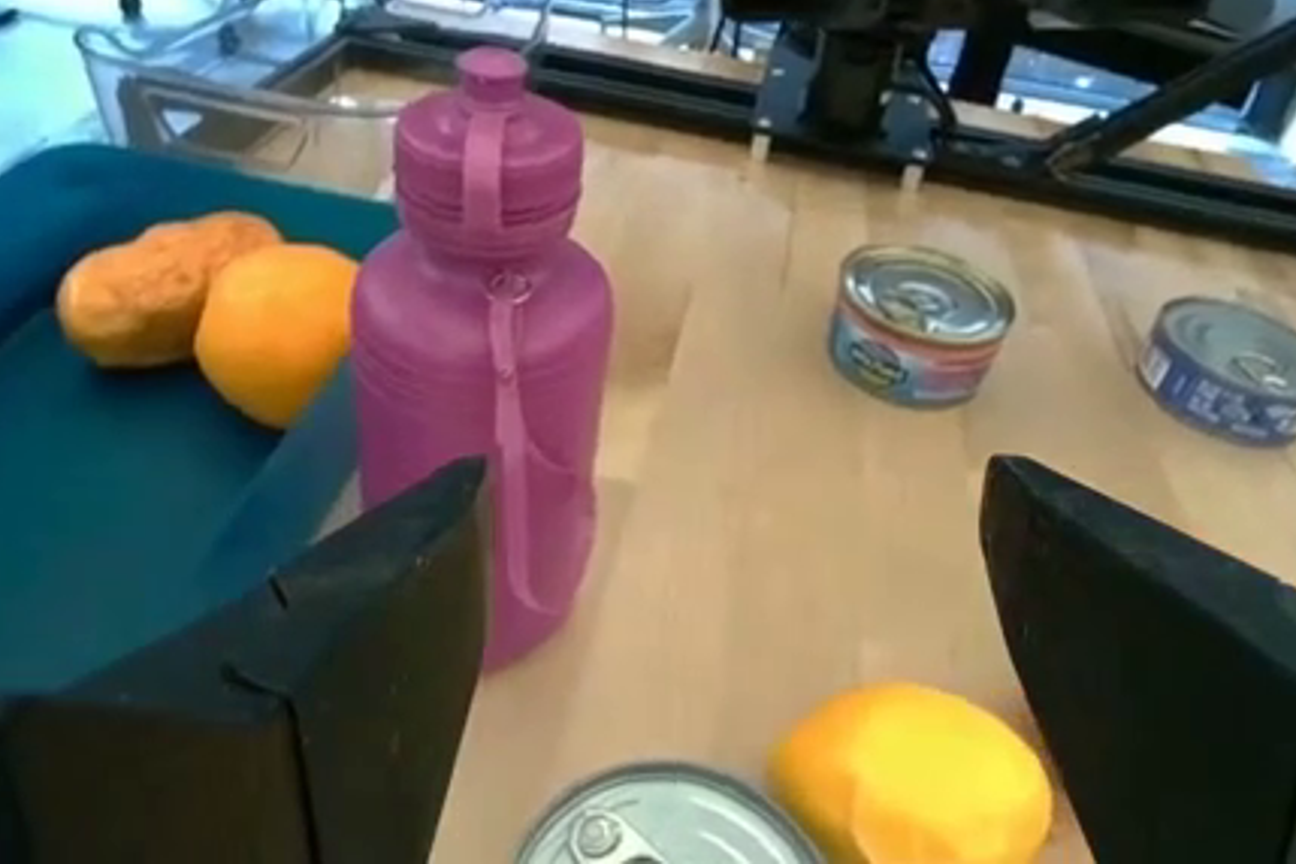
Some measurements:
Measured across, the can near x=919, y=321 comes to 75mm.
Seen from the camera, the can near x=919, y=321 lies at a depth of 459mm.
